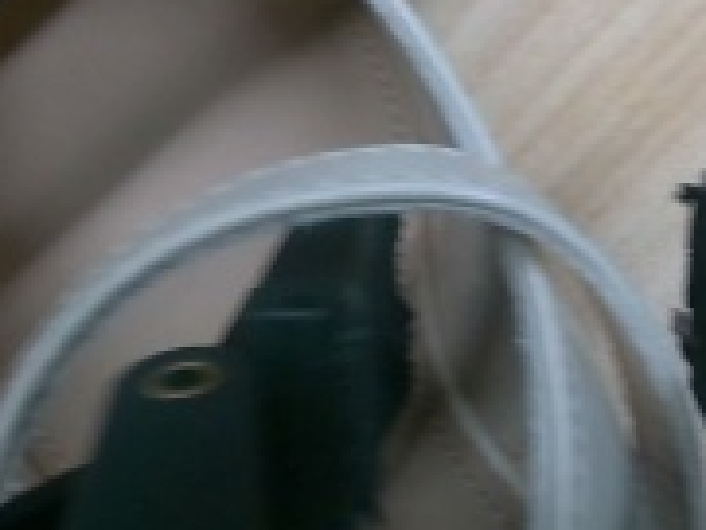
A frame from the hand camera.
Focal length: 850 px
Q: In three-dimensional space, how far apart are the point at (60, 169) and the point at (286, 333)?
A: Looks like 74 millimeters.
Q: How far would I have to move to get from the point at (224, 13) to the point at (481, 56) in a straight line?
A: ~42 millimeters
Q: Which of the point at (286, 333) and the point at (614, 150) is at the greater distance from the camera?
A: Looks like the point at (614, 150).
Q: What distance is there between the point at (380, 17) and the point at (614, 150)?
A: Close to 43 millimeters.
Q: Guess how far the point at (481, 56) is from the lens.
A: It's roughly 136 millimeters from the lens.
Q: I need to know: is the point at (60, 169) over 70 millimeters from the camera?
A: Yes
Q: What's the range from the camera to the point at (450, 99)?
A: The point at (450, 99) sits about 133 millimeters away.
